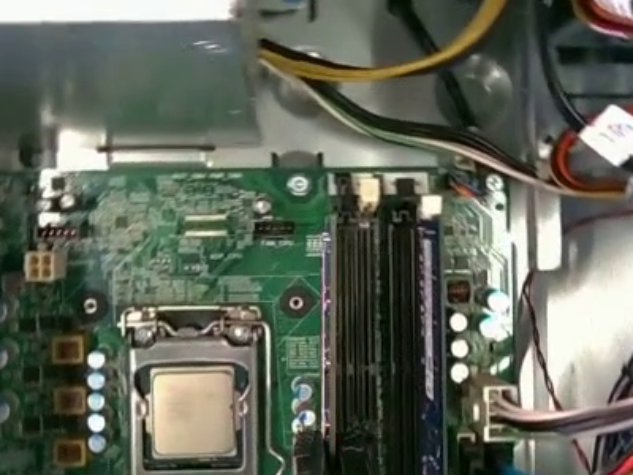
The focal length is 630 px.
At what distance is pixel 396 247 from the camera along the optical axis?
22.9 centimetres

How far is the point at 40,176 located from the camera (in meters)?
0.23

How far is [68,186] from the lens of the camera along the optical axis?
0.23m

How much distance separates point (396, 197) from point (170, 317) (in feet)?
0.30

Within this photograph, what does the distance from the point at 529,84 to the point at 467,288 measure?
0.09m

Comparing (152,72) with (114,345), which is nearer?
(152,72)

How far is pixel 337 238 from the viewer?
227 millimetres

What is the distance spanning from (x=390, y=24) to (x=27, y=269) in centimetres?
16.3

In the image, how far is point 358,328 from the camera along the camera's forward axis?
22.8 centimetres

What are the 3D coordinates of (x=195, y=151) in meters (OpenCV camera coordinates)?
(-0.046, -0.033, 0.235)

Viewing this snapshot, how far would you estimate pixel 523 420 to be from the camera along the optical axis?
0.20 metres

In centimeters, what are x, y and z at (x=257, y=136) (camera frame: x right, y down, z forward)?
(-2.0, -3.4, 21.2)

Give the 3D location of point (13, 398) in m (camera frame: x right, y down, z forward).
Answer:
(-0.110, 0.059, 0.225)

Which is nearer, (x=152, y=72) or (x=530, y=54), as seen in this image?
(x=152, y=72)

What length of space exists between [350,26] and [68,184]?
12.3cm

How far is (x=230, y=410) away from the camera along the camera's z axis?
225 mm

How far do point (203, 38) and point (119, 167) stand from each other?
0.14 metres

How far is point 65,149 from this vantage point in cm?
23.2

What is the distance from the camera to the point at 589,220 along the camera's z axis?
0.829ft

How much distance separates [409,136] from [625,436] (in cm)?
11.9

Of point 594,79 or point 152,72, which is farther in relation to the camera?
point 594,79
